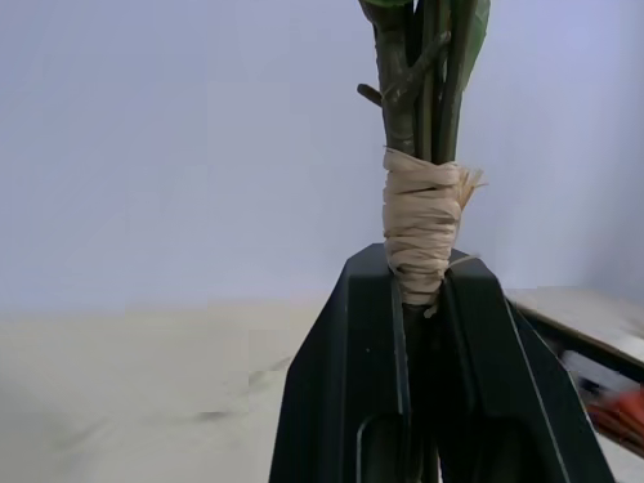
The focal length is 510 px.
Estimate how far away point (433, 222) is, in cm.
7.6
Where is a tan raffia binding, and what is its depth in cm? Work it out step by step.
Pixel: (424, 220)
Endpoints: (382, 217), (454, 241)
Span in pixels = √((454 − 382)² + (241 − 217)²) = 76 px
Real span ≈ 1.2 cm
Distance = focal length × real span ÷ span in pixels = 510 × 1.2 ÷ 76 = 8.1 cm
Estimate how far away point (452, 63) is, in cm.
7.2
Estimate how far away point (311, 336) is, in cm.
6.9
